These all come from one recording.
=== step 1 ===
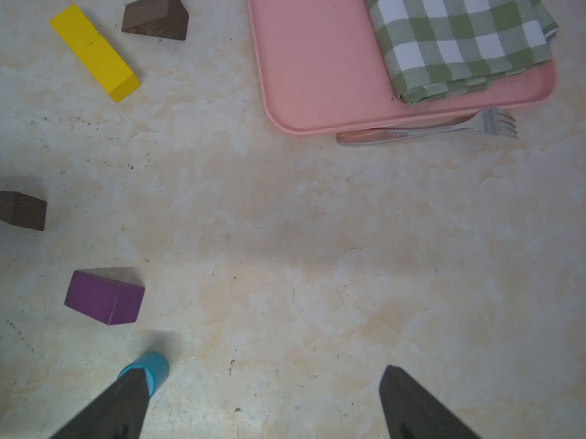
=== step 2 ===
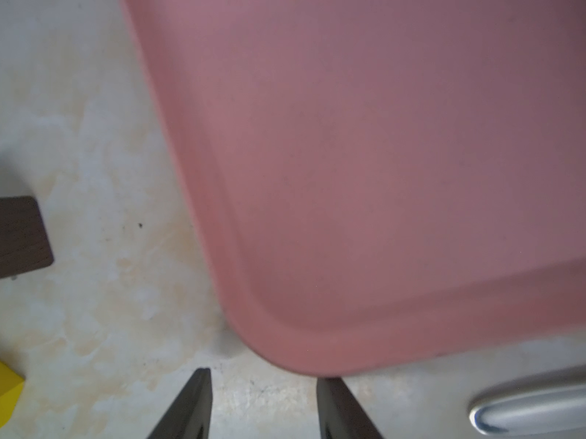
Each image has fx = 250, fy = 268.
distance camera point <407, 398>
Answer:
3.9 in.
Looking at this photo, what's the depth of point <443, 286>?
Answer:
3.6 in.
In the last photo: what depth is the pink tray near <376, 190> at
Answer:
3.6 in.
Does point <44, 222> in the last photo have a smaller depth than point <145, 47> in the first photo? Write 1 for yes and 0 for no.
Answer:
1
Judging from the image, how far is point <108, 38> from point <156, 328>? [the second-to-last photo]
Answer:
10.6 in.
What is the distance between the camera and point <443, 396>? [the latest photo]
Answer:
3.9 in.
